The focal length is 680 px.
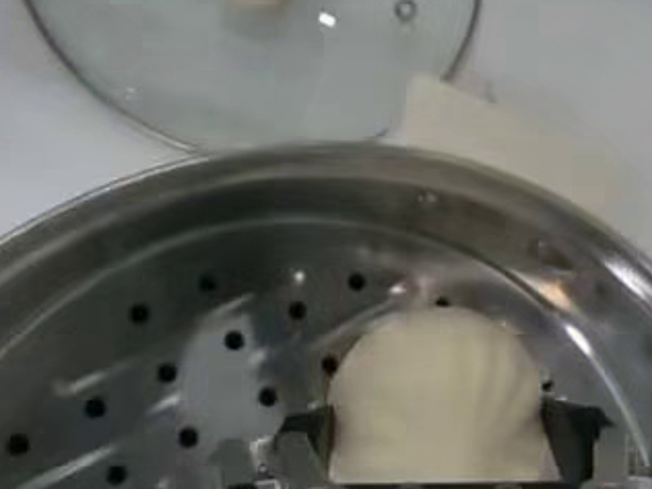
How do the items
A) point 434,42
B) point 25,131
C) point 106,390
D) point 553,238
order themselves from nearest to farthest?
point 553,238, point 106,390, point 25,131, point 434,42

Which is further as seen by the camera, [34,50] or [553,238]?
[34,50]

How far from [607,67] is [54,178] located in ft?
1.19

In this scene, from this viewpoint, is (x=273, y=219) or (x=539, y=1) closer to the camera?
(x=273, y=219)

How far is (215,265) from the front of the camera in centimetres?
24.6

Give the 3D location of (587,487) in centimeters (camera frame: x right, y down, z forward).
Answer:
(6.0, 5.6, 14.8)

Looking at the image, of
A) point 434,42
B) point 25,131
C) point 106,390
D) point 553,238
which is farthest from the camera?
point 434,42

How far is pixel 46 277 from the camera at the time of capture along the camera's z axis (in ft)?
0.71

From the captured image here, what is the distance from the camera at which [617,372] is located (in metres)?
0.24

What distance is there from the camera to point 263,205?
9.31 inches

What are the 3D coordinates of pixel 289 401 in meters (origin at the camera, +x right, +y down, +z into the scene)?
(-0.012, 0.056, 0.245)

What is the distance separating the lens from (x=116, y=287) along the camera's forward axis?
0.24 m

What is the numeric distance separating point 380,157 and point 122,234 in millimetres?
87

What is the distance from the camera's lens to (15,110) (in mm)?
399

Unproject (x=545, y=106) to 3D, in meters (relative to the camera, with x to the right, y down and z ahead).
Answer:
(0.149, -0.093, 0.446)

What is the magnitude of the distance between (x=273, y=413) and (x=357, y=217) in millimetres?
75

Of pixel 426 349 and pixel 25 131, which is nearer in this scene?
pixel 426 349

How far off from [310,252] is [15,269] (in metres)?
0.10

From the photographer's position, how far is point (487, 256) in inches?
9.12

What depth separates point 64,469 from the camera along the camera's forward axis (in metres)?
0.23

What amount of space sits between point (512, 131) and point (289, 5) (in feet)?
0.82

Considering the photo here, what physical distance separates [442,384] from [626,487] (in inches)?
3.11

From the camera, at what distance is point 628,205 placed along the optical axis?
443mm
